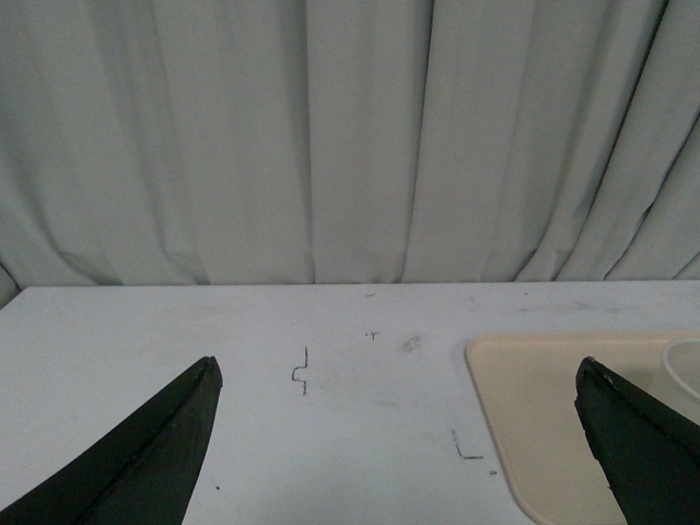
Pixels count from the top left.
Which would the camera see as farther away: point x=291, y=436 or point x=319, y=143?

point x=319, y=143

Depth to point x=476, y=328, please. (in centimeters) Digits only.

52.6

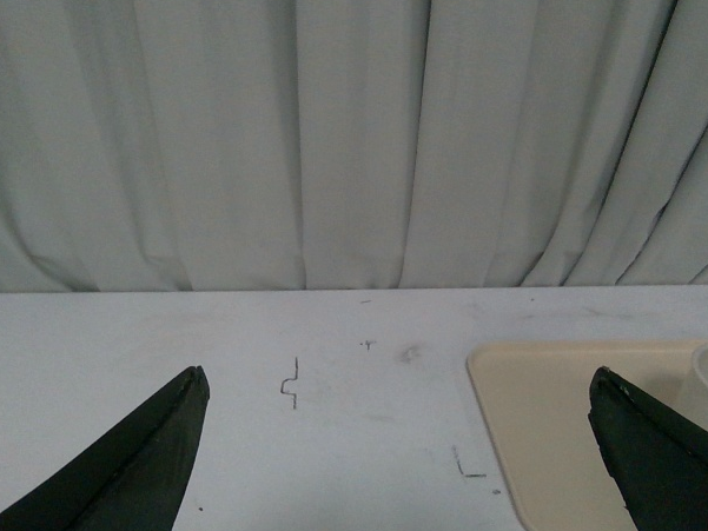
Which would the camera see as farther away: point x=317, y=97 or point x=206, y=325?

point x=206, y=325

Depth to point x=457, y=154, please. (in centimeters) Digits only.

48.6

